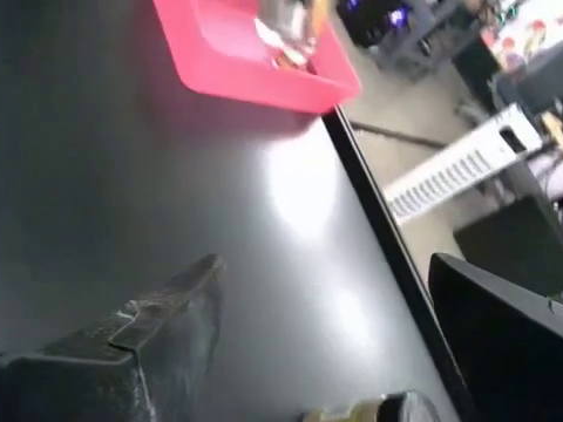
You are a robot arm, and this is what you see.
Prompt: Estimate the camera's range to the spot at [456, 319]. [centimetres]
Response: approx. 9.0 centimeters

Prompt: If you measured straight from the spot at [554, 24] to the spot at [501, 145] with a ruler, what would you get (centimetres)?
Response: approx. 378.2 centimeters

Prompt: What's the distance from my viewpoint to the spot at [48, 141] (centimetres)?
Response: approx. 29.6 centimeters

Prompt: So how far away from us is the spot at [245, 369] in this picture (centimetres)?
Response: approx. 30.5 centimeters

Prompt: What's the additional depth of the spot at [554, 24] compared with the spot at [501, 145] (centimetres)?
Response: approx. 258.3 centimeters

